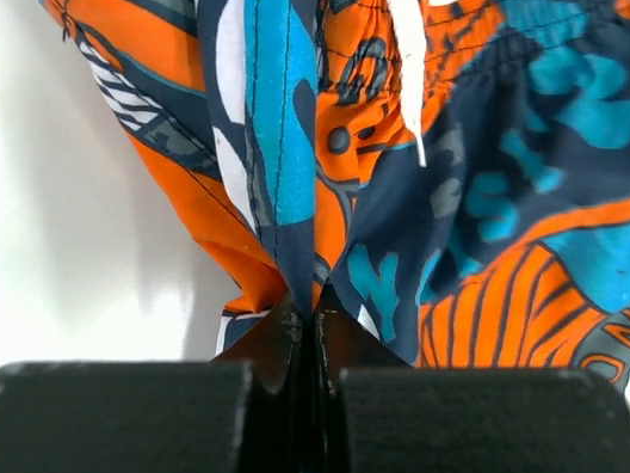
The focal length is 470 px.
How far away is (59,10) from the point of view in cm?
11.8

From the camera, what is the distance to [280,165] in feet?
0.380

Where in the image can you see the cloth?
(406, 176)

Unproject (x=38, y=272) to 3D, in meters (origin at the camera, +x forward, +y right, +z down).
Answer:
(0.157, -0.093, 0.012)

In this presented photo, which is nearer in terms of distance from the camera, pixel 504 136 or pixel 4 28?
pixel 4 28

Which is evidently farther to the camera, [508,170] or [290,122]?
[508,170]

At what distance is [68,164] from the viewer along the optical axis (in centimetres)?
15.3

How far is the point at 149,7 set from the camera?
0.119 metres

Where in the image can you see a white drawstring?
(406, 32)

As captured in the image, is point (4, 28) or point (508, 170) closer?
point (4, 28)

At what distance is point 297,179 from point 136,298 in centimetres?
9.0

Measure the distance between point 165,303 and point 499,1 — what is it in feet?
0.565

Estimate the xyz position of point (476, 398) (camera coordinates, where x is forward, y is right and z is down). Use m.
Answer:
(0.034, 0.012, 0.012)

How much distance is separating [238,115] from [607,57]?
0.164 meters

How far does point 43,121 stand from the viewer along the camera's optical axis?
14.8cm

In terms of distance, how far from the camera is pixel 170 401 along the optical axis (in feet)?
0.111

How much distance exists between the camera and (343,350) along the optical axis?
0.086m

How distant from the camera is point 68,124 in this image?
0.494ft

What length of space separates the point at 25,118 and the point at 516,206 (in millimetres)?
179
